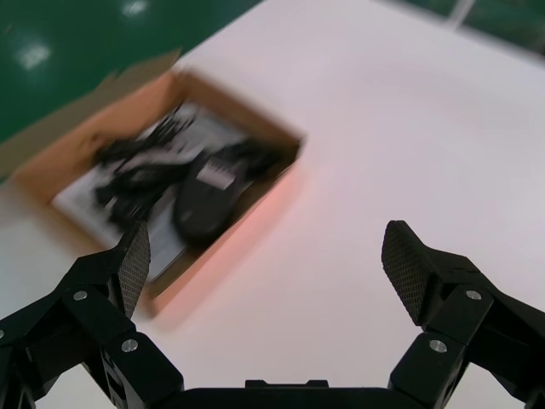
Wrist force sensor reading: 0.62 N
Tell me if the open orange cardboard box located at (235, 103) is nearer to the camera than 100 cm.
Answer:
Yep
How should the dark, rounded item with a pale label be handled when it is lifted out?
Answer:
Grip its sides gently and avoid snagging nearby items
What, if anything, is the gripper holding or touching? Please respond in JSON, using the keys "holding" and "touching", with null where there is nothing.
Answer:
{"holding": null, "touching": null}
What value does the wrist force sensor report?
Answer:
0.62 N
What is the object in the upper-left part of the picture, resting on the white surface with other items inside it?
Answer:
An open cardboard box
